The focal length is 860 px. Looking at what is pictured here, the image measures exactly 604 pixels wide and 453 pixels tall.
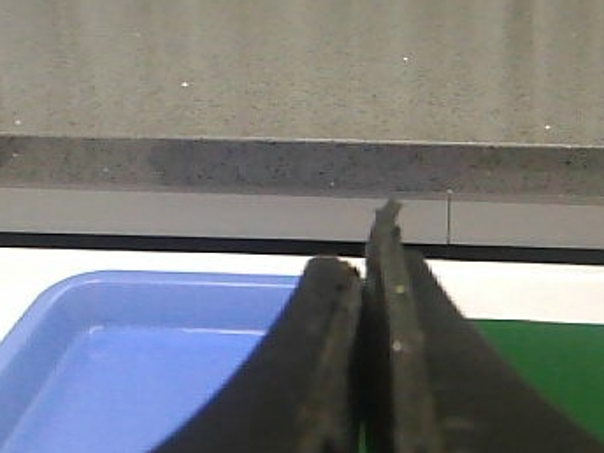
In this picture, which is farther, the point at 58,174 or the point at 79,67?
the point at 79,67

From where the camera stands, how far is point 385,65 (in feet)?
2.470

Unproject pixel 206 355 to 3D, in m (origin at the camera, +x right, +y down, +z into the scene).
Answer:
(-0.059, 0.079, 0.557)

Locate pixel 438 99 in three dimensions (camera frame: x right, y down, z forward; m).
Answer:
(0.108, -0.101, 0.675)

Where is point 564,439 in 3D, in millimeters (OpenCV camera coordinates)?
(22, 17, 73)

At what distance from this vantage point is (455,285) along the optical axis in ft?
2.005

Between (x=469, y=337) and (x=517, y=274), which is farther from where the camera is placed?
(x=517, y=274)

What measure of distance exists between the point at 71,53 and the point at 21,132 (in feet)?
0.627

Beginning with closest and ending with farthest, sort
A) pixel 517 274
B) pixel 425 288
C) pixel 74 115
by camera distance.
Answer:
1. pixel 425 288
2. pixel 517 274
3. pixel 74 115

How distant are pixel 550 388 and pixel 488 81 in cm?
34.5

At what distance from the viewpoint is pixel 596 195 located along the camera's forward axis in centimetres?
59.6

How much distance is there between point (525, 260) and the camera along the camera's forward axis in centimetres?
63.6

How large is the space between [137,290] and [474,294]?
0.741ft

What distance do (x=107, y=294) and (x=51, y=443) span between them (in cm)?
10.9

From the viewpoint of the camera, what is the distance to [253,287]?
0.566 metres

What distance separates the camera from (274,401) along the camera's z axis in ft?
0.270

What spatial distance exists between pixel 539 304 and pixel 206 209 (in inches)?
9.90

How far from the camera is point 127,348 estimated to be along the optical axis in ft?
1.861

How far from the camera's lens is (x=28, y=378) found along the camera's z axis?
0.529 m

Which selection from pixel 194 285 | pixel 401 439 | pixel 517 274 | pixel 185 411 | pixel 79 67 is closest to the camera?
pixel 401 439

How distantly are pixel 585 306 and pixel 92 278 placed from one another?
1.067ft

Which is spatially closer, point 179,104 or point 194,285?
point 194,285

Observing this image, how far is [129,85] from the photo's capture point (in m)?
0.729
